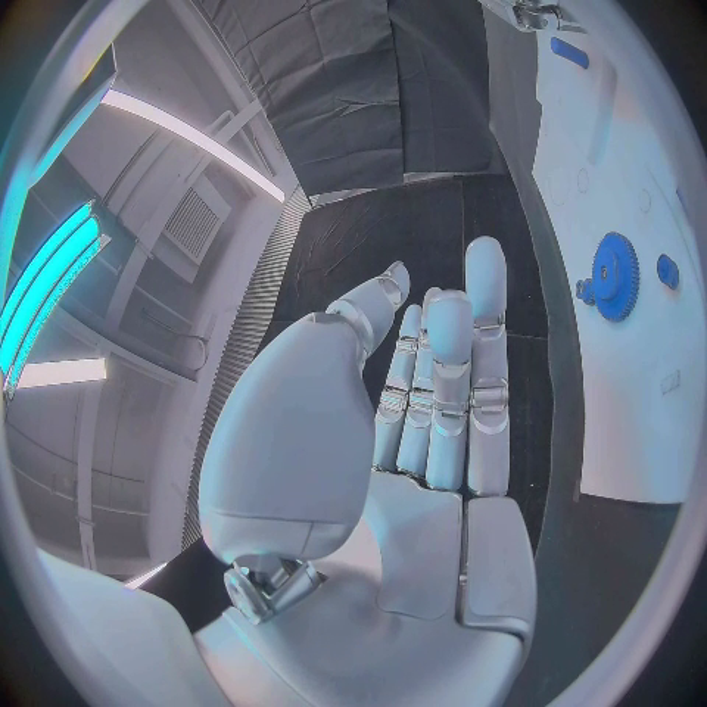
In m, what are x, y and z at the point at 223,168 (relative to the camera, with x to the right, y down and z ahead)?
(-1.508, -1.683, 1.592)

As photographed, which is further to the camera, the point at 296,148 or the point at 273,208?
the point at 273,208

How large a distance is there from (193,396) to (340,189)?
1.825 metres

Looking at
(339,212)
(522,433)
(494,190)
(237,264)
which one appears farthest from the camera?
(237,264)

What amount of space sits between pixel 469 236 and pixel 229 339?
6.133 feet

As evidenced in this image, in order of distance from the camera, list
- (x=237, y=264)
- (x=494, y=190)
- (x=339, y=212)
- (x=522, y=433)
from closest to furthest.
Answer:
1. (x=522, y=433)
2. (x=494, y=190)
3. (x=339, y=212)
4. (x=237, y=264)

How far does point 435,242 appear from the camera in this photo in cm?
88.4

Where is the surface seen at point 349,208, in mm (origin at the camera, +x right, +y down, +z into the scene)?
(-50, -806, 1242)

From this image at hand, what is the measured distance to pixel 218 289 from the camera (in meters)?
1.685

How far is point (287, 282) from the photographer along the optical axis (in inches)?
51.12

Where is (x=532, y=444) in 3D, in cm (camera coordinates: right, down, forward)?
(64.5, 26.2, 54.6)

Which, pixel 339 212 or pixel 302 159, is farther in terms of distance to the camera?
pixel 339 212

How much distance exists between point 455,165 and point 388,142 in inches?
15.77

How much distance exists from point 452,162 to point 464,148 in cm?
10.4

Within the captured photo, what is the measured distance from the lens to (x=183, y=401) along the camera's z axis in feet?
4.544

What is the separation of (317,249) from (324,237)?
8.4cm

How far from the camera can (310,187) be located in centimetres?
113.9

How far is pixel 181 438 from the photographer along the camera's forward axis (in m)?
1.333

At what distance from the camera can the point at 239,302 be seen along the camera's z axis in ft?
5.612

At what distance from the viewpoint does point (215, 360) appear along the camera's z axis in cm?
152.9

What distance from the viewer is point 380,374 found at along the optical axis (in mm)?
777

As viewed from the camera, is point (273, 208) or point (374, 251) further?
point (273, 208)

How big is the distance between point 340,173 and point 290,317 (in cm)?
77.3
